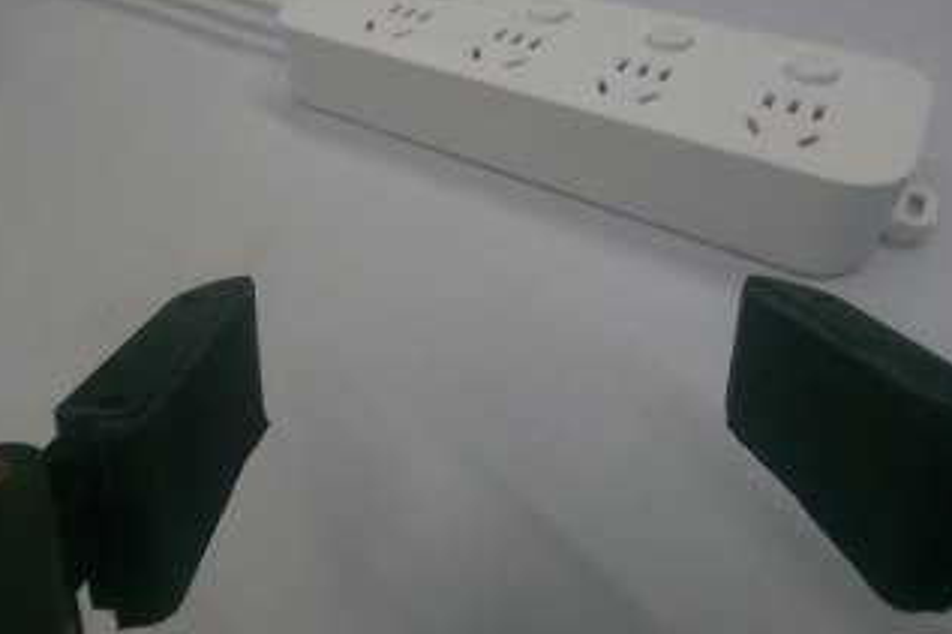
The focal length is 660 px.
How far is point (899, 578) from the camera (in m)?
0.070
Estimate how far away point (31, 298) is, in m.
0.182
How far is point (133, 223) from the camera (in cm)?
20.2
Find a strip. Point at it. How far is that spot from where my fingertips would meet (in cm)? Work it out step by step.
Where the fingertips would meet: at (474, 311), depth ≈ 11.2 cm
Strip: at (605, 100), depth ≈ 18.0 cm
Ahead = object depth - fingertip depth = 18.0 - 11.2 = 6.8 cm
Right of the fingertips ≈ 4.2 cm
Down from the fingertips ≈ -5.4 cm
Total distance = sqrt(ahead^2 + right^2 + down^2) = sqrt(6.8^2 + 4.2^2 + (-5.4)^2) = 9.6 cm
